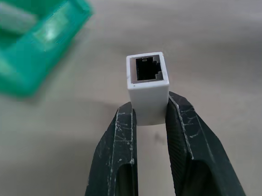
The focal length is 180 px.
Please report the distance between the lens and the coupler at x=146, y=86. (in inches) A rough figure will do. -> 3
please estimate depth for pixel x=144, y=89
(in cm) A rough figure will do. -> 8
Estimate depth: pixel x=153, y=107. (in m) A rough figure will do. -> 0.09
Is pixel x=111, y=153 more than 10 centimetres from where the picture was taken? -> No
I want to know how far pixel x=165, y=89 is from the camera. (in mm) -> 79
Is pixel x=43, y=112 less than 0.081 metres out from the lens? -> No
